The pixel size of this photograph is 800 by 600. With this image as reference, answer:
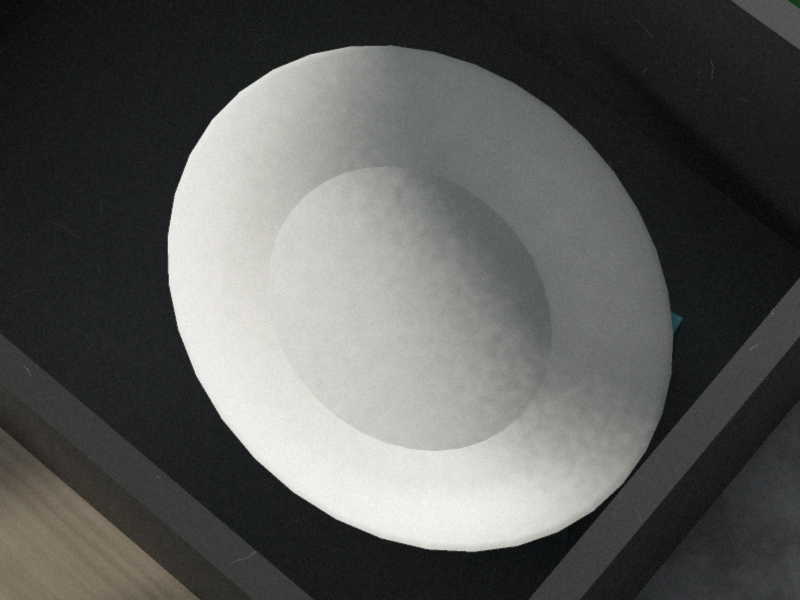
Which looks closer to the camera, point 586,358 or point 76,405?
point 76,405

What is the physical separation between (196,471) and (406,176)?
162 millimetres

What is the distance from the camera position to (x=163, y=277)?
980 millimetres

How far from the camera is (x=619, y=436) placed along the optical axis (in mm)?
871

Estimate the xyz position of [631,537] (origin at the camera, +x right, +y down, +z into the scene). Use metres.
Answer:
(0.080, 0.082, 0.762)

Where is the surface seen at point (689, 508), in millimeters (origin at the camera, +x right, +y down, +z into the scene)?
(114, 82, 866)

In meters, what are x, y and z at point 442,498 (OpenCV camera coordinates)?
(0.016, 0.075, 0.836)

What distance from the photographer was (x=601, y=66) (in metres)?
0.966

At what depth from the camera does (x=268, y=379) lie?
0.831 m

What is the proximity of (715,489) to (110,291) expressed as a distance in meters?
0.281

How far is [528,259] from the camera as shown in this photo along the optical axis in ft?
2.968

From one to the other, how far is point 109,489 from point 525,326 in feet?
0.605

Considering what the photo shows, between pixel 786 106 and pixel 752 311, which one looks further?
pixel 752 311

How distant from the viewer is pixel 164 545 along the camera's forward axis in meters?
0.844

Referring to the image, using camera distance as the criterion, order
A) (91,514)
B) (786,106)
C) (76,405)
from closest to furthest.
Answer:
1. (76,405)
2. (786,106)
3. (91,514)

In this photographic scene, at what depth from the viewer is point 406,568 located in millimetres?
932

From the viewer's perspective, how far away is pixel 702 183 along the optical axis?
98.4 centimetres

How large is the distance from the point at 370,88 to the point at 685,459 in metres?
0.218

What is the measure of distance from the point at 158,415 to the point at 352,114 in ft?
0.548

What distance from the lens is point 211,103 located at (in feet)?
3.304

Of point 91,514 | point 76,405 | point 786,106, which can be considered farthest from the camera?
point 91,514

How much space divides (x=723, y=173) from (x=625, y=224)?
0.250 ft
